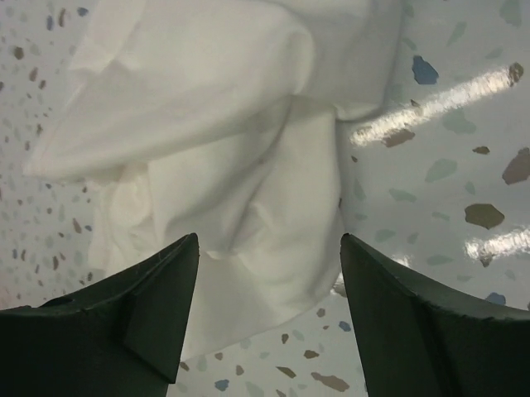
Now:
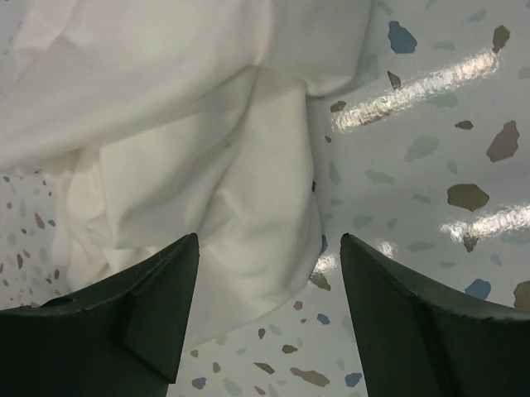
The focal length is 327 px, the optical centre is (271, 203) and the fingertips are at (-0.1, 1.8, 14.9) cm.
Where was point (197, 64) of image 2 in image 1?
[244, 93]
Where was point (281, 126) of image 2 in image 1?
[311, 146]
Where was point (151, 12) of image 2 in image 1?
[202, 45]
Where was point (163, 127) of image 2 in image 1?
[208, 145]
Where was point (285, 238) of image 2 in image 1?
[312, 248]
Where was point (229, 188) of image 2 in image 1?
[262, 202]
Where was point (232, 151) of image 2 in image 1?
[265, 168]
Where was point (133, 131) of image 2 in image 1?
[181, 148]
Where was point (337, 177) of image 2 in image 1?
[362, 194]
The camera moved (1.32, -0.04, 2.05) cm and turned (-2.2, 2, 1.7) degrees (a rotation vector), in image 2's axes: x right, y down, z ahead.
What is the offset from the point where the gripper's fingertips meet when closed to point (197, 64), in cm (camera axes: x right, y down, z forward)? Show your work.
In image 1: (244, 93)
Lens distortion: small
With the camera's turn undone = (244, 93) rotated by (2.2, -2, -1.7) degrees = (229, 79)
Disparity in x = 229 − 197 = 32 px
Pixels from centre = 229 − 271 = -42 px
Depth = (focal length × move right − pixels from centre × move ahead) / disparity = (327 × 1.32 − (-42) × 2.05) / 32 = (431.64 − (-86.1)) / 32 = 517.74 / 32 = 16.2 cm
Right of the camera = (x − centre x) × depth / focal length = (197 − 271) × 16.2 / 327 = -3.7 cm
Down from the camera = (y − centre y) × depth / focal length = (64 − 203) × 16.2 / 327 = -6.9 cm
From the fingertips = (right, down, depth) − fingertips = (-3.7, -6.9, 16.2) − (-0.1, 1.8, 14.9) = (-3.6, -8.7, 1.3) cm
Between the fingers? no
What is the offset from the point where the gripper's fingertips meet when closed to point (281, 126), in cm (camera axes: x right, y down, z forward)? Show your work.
In image 1: (311, 146)
Lens distortion: small
With the camera's turn undone = (311, 146) rotated by (2.2, -2, -1.7) degrees = (298, 132)
Disparity in x = 298 − 281 = 17 px
Pixels from centre = 298 − 271 = 27 px
Depth = (focal length × move right − pixels from centre × move ahead) / disparity = (327 × 1.32 − 27 × 2.05) / 17 = (431.64 − 55.35) / 17 = 376.29 / 17 = 22.1 cm
Right of the camera = (x − centre x) × depth / focal length = (281 − 271) × 22.1 / 327 = 0.7 cm
Down from the camera = (y − centre y) × depth / focal length = (126 − 203) × 22.1 / 327 = -5.2 cm
From the fingertips = (right, down, depth) − fingertips = (0.7, -5.2, 22.1) − (-0.1, 1.8, 14.9) = (0.8, -7.0, 7.2) cm
Between the fingers? no
